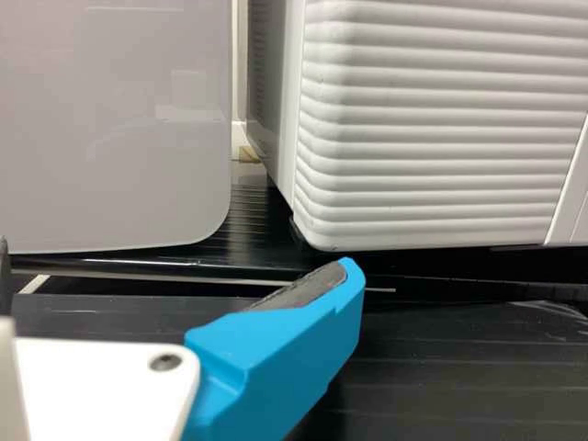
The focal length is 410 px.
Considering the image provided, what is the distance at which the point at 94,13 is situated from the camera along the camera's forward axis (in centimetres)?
21.8

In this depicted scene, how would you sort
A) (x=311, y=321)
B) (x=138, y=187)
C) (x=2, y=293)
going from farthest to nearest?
(x=138, y=187) → (x=2, y=293) → (x=311, y=321)

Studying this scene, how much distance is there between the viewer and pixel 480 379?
21.6 centimetres

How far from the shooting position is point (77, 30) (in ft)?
0.723

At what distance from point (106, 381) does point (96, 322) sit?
0.190 metres

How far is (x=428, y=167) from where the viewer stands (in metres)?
0.232

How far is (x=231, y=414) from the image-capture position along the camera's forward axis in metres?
0.078

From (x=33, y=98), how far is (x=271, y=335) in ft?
0.717

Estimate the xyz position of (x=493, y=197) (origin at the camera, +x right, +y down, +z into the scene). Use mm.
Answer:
(119, -14, 247)

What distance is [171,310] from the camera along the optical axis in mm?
253

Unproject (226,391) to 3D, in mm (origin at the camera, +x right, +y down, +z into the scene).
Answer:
(-13, 33, 79)

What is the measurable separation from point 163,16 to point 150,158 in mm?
81

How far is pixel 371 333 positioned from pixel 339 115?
0.126 meters

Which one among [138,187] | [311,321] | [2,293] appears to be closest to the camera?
[311,321]

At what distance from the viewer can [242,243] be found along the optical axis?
31.9 centimetres

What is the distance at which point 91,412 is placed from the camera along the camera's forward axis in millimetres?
63

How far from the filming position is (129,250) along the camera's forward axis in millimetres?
283

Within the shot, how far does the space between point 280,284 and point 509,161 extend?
0.530 feet

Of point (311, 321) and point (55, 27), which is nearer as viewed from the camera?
point (311, 321)

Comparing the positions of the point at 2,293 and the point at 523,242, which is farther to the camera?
the point at 523,242

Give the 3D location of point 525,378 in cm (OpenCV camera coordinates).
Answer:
(12.2, 8.3, 21.9)
